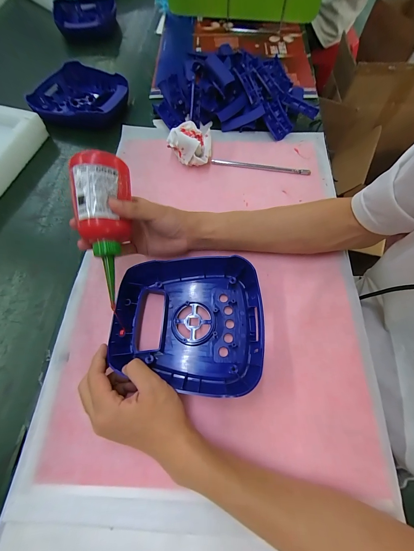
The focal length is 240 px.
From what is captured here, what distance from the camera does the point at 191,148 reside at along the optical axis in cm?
40.3

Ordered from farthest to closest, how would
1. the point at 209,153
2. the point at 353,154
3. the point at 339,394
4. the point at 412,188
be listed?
the point at 353,154 > the point at 209,153 > the point at 339,394 > the point at 412,188

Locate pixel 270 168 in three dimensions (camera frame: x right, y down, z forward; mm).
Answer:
(116, -195, 437)

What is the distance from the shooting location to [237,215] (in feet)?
1.128

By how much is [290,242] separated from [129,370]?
0.260 metres

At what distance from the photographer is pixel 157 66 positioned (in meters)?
0.565

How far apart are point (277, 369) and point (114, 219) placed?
0.261 meters

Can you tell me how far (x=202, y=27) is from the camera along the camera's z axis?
0.658 m

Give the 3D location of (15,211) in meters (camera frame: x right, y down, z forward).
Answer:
(-0.330, -0.111, 0.413)

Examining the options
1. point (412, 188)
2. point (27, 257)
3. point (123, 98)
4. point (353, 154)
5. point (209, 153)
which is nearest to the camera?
point (412, 188)

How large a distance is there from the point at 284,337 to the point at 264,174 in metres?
0.295

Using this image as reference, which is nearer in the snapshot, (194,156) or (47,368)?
(47,368)

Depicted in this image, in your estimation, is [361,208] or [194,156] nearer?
[361,208]

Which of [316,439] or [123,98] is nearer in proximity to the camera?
[316,439]

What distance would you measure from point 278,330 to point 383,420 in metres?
0.142

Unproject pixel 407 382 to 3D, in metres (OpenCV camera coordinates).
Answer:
(0.264, 0.141, 0.316)

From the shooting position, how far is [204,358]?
11.71 inches

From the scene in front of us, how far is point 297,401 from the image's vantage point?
0.916ft

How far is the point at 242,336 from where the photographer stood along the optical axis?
1.008 ft

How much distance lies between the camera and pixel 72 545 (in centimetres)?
23.2

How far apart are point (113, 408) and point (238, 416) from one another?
0.139 m

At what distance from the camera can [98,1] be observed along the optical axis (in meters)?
0.652

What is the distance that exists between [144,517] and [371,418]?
25.9 centimetres
